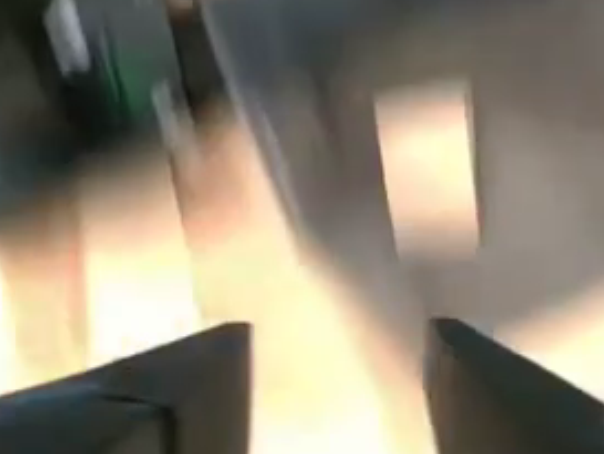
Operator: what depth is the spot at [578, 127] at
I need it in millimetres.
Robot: Maybe 261 mm.
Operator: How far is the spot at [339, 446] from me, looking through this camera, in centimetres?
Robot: 22.6 cm.
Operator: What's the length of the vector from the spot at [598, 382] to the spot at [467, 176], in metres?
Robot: My estimate is 0.083 m.
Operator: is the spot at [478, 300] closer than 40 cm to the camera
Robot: yes
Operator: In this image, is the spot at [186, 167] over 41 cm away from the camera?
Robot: no
